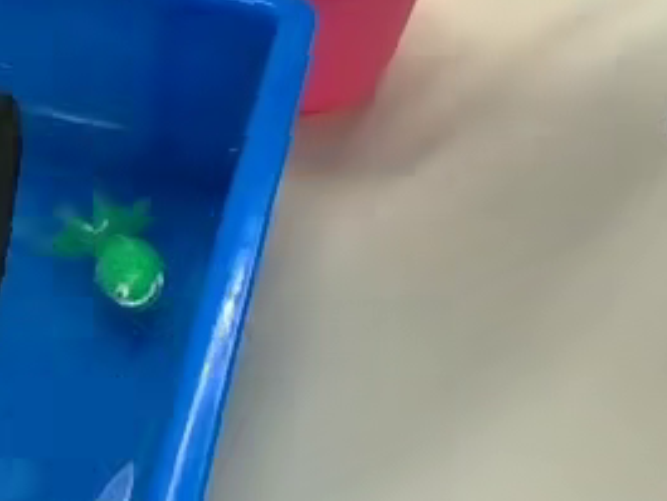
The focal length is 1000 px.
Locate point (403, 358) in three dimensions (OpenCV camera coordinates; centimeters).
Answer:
(2.1, 3.2, 30.6)

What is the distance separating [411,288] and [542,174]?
7.8cm

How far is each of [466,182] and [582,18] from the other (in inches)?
4.74

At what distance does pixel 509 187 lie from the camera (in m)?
0.36

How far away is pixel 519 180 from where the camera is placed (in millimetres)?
362

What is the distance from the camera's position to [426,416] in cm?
29.6

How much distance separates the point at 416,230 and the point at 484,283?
0.03 metres

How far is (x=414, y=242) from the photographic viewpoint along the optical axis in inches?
13.21

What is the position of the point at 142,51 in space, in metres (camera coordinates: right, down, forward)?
(-0.054, -0.056, 0.271)

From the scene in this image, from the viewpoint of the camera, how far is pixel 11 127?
94mm

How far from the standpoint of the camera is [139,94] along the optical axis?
27.9 cm

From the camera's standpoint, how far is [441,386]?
0.30 meters

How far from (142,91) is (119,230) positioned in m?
0.04

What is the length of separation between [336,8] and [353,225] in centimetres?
7.5

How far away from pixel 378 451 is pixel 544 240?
105 millimetres

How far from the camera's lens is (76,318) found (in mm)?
276

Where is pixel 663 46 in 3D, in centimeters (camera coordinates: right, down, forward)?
(14.1, -8.8, 42.6)

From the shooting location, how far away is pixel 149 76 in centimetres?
27.6
